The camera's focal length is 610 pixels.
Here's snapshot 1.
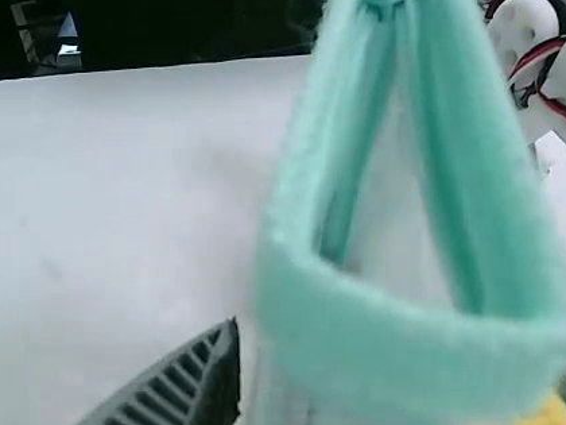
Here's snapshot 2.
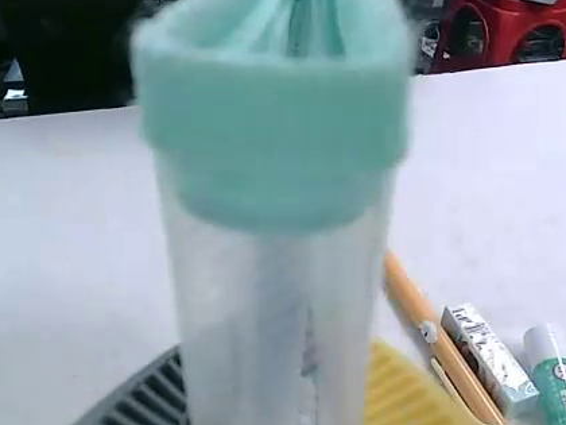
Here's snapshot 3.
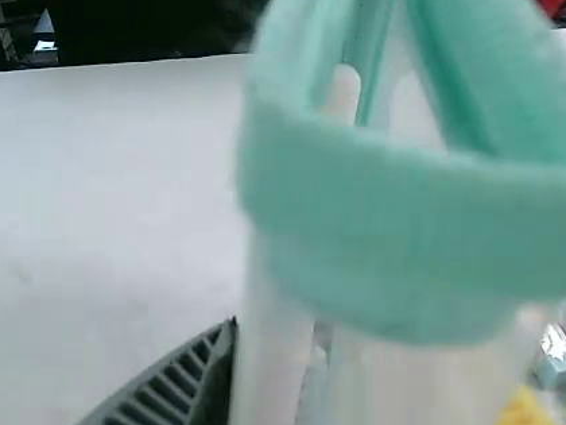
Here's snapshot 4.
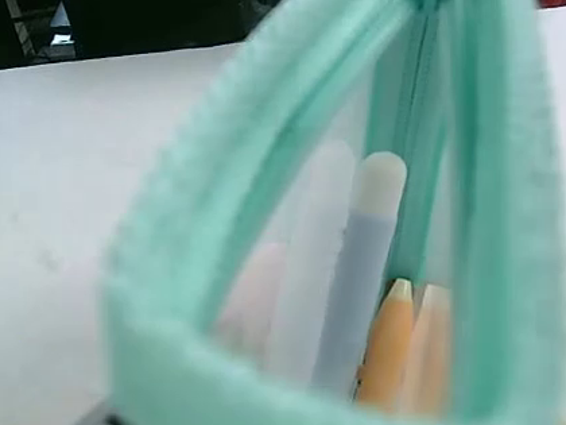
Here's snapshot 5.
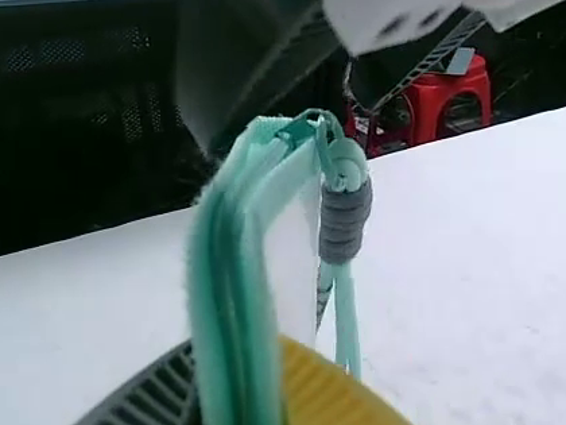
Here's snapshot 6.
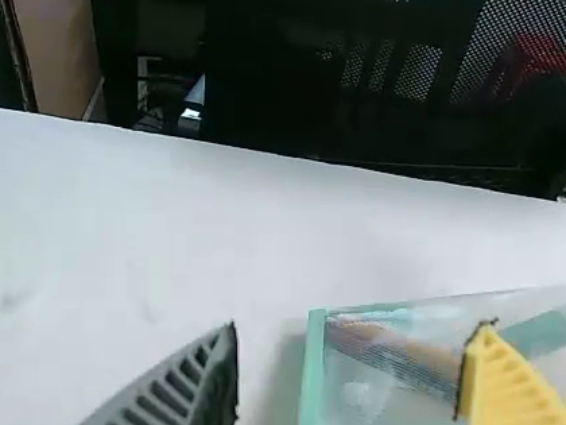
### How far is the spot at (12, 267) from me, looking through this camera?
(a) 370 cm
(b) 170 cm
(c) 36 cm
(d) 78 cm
c

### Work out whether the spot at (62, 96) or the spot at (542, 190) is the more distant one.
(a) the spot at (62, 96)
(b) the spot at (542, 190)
a

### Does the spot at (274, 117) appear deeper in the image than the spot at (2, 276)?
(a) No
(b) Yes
b

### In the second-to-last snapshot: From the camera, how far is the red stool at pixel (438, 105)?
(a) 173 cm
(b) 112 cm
a

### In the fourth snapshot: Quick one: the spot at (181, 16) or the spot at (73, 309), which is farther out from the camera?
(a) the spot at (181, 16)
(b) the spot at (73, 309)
a

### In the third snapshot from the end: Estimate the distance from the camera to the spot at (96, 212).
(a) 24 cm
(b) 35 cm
b

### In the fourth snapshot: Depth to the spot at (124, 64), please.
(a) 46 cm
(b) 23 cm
a

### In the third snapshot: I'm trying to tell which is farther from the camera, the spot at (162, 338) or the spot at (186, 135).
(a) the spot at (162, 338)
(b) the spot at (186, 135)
b

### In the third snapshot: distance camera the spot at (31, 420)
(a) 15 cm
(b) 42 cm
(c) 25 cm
c

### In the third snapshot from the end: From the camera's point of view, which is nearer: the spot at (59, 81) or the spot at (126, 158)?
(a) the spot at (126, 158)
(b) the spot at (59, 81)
a

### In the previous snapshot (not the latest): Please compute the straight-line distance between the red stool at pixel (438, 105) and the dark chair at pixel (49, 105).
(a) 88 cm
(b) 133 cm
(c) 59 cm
b

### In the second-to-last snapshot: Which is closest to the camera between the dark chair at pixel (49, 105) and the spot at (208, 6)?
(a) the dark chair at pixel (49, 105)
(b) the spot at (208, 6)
b

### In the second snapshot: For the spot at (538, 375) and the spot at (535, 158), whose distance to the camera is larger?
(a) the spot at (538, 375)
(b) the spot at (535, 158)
b

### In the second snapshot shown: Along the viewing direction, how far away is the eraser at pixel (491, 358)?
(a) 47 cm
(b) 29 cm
b

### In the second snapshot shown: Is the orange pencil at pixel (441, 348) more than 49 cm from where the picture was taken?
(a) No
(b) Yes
a

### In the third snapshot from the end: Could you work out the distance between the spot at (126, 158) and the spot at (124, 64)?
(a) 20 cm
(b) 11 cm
b

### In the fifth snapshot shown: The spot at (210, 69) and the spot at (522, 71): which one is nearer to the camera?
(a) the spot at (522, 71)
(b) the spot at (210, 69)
b

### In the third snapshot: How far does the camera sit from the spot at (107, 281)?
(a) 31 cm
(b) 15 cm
a

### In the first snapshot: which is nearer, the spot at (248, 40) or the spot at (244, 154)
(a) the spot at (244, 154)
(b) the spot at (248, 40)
a

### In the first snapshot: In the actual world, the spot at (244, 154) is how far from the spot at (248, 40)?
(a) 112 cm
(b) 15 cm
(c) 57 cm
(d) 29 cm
d

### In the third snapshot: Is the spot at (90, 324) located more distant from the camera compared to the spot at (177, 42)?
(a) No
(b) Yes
a

